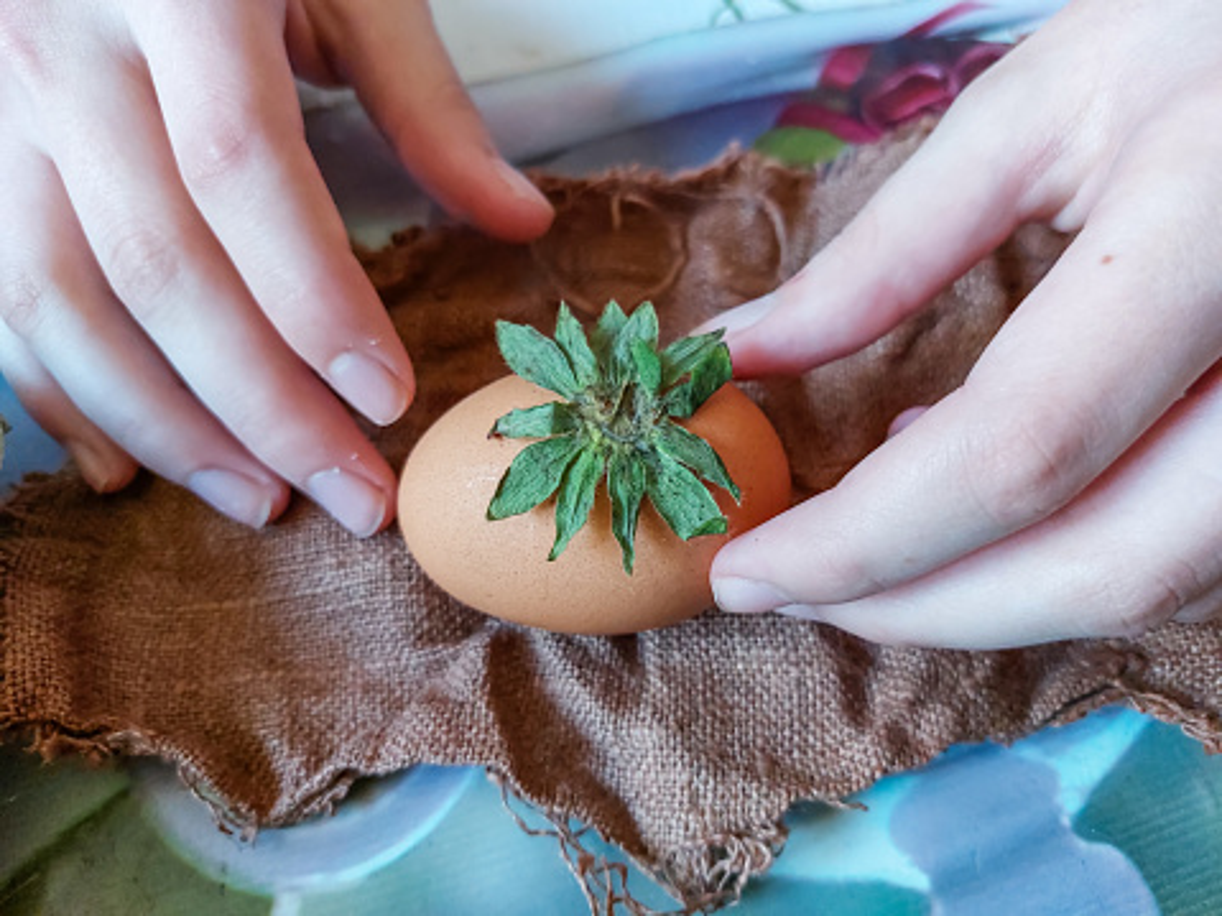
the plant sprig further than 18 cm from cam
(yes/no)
Yes.
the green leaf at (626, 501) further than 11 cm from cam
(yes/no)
Yes.
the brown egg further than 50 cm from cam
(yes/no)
No.
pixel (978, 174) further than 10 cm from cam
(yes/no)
Yes.
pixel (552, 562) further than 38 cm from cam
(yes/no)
No.
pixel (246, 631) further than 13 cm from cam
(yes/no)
Yes.
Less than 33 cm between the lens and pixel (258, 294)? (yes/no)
Yes.
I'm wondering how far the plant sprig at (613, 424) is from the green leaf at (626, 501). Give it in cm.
1.1 cm.
